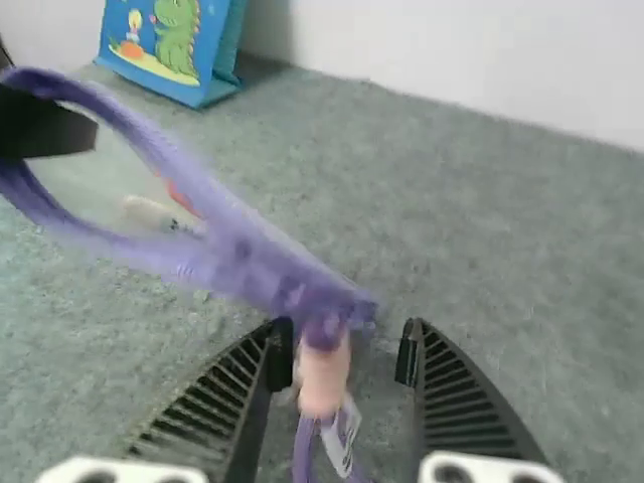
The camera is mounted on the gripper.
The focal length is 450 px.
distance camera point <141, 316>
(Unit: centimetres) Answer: 32.3 centimetres
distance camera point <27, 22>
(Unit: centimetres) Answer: 98.1 centimetres
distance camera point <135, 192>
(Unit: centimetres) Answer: 42.3 centimetres
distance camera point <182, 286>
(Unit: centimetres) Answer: 34.0 centimetres
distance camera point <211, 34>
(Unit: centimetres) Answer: 49.5 centimetres
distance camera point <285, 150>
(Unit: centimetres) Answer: 45.7 centimetres
